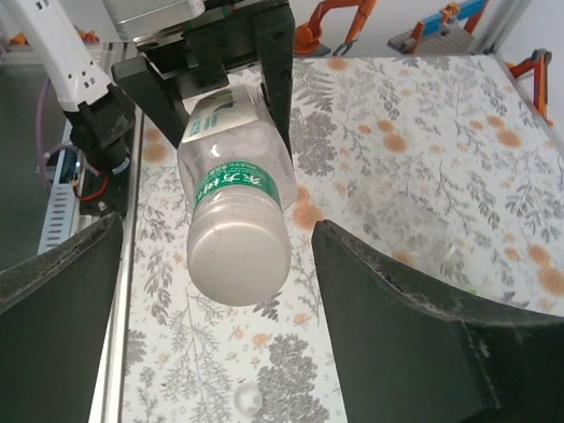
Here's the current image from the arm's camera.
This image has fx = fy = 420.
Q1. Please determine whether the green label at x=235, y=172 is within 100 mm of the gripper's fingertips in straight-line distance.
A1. yes

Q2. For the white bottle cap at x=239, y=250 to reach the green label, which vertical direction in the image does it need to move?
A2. up

